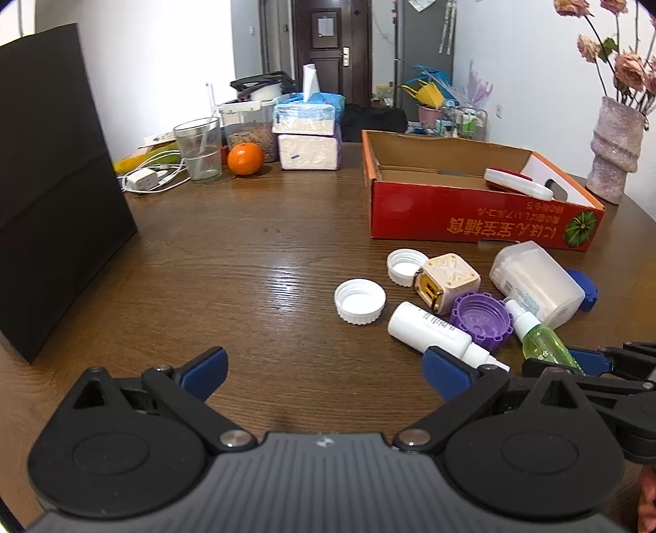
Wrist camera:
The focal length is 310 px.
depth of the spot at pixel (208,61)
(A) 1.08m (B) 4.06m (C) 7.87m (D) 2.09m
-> (D) 2.09m
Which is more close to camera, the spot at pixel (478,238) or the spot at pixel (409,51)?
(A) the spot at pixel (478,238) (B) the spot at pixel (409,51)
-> (A) the spot at pixel (478,238)
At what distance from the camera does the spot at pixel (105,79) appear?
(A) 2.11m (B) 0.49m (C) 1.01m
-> (A) 2.11m
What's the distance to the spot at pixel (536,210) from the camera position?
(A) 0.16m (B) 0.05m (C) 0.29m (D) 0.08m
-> (C) 0.29m
